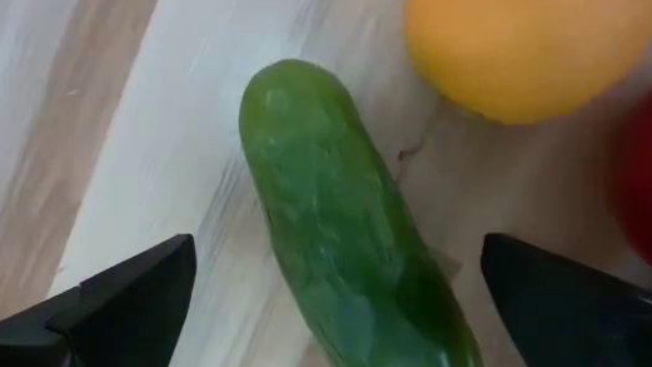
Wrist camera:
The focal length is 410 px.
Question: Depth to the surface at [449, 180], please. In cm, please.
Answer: 13.7

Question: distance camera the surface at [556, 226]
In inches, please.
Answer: 5.4

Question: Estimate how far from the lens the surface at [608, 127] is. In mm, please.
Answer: 133

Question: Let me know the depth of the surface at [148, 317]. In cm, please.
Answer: 7.9

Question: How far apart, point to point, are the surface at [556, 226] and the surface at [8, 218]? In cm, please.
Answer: 19.7

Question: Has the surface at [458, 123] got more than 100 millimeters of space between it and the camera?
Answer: yes

